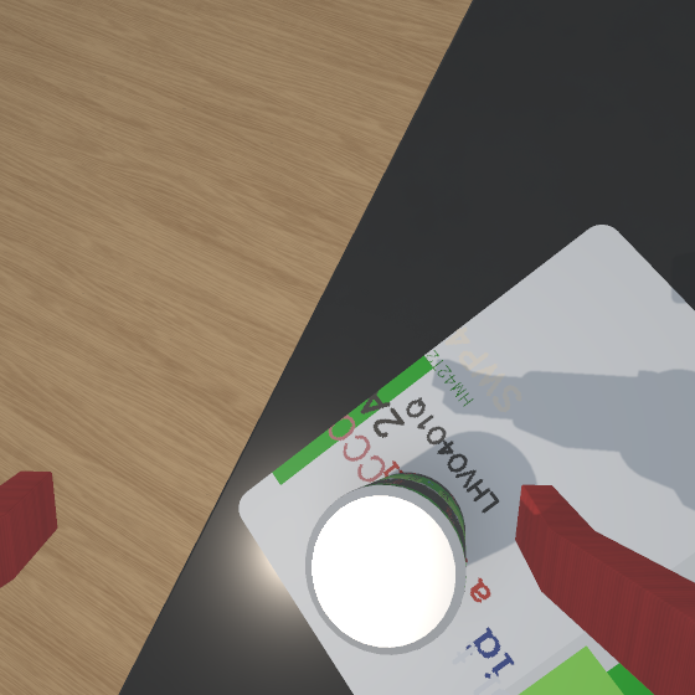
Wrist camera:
the spot at (382, 694) depth from viewpoint	0.34 m
range to the can located at (389, 564)	0.23 m
distance camera to the spot at (551, 470)	0.34 m
the spot at (363, 112) distance from viewpoint	1.28 m
range to the spot at (379, 98)	1.28 m
the spot at (354, 85) range from camera	1.30 m
estimated depth of the spot at (30, 649)	1.23 m
3D distance between the spot at (354, 85) and the spot at (363, 112)	0.07 m
